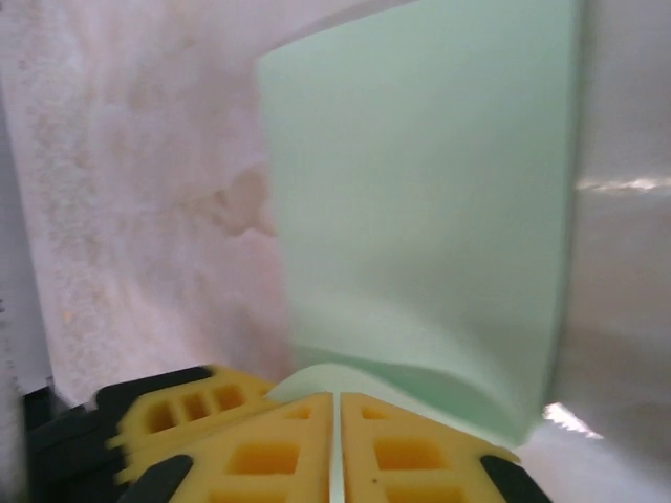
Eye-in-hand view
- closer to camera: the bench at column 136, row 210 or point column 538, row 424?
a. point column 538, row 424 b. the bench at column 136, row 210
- a
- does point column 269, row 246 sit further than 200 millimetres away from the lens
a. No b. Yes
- a
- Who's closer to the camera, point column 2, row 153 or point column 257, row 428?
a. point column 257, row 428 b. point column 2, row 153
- a
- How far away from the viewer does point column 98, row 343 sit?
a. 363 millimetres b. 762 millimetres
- a
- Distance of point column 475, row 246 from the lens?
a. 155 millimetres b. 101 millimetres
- b
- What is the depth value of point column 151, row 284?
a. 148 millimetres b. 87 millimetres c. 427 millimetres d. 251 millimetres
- d
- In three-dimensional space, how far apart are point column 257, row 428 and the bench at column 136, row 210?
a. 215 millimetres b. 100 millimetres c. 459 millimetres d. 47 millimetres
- a
